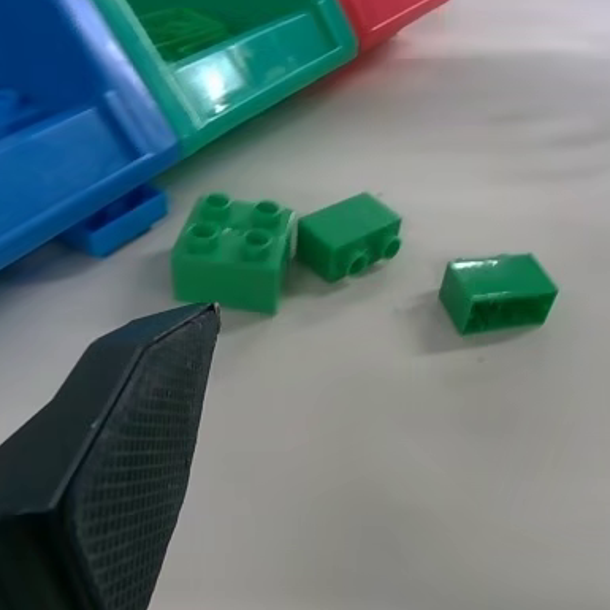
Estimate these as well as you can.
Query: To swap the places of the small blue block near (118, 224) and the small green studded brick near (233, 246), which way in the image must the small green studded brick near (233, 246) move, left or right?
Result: left
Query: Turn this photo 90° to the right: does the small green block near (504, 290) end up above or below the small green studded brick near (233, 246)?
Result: below
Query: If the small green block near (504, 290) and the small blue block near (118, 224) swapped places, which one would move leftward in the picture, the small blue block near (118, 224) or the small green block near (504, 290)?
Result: the small green block
